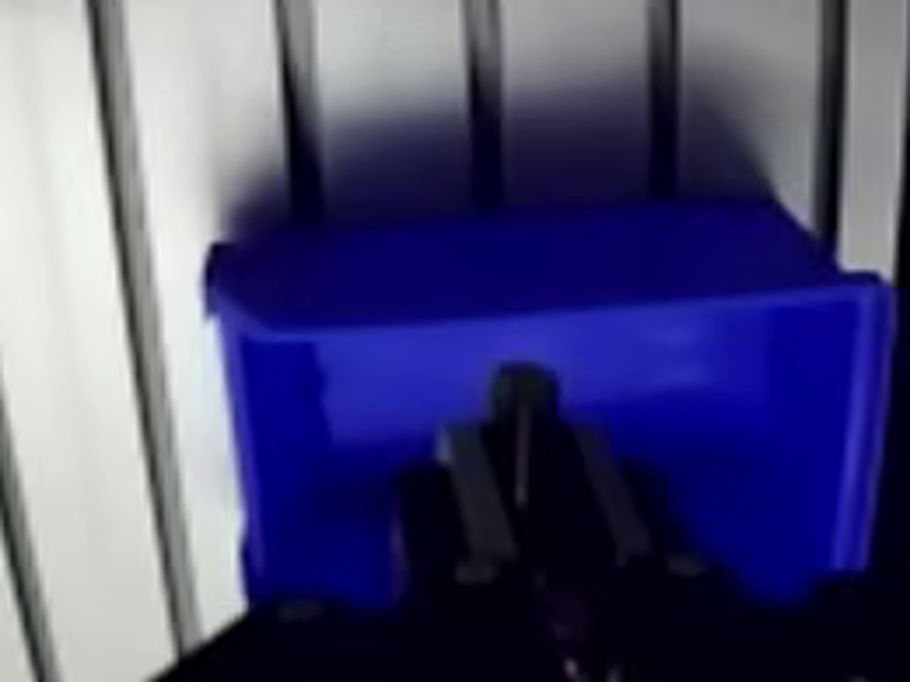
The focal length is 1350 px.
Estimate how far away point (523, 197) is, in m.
0.37
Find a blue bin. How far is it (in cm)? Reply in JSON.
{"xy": [631, 313], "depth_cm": 30.0}
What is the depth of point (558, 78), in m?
0.35
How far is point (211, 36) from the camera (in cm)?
34.9
